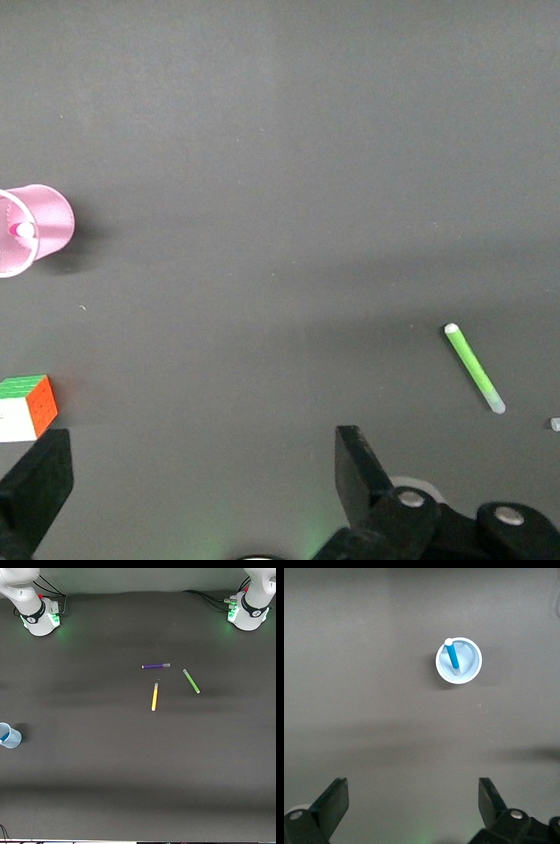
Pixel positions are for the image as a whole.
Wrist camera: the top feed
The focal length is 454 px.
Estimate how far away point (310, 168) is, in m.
0.49
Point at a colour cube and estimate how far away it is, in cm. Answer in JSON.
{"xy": [18, 407], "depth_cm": 54.0}
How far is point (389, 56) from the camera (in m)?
0.46
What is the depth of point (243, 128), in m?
0.49
